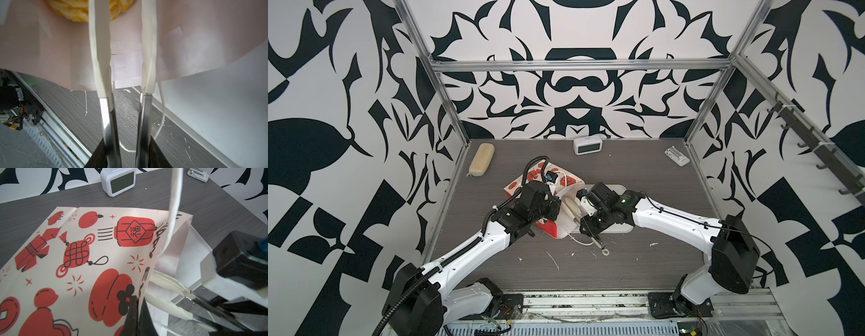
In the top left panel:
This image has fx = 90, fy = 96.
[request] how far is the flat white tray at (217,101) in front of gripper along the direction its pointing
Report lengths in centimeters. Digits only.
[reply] 5.9
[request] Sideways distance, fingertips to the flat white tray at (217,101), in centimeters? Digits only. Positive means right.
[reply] 14.5
